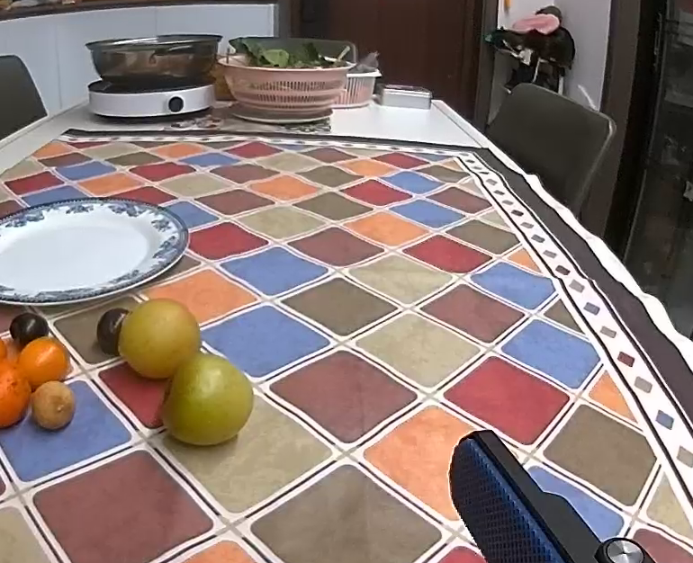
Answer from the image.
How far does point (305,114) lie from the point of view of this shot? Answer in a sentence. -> That's 93.9 centimetres.
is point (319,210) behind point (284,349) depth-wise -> yes
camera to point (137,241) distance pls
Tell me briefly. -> Around 48.2 centimetres.
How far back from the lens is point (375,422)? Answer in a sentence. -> I'd estimate 31.3 centimetres.
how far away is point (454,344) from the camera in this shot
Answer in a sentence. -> The camera is 39.3 centimetres from point (454,344).
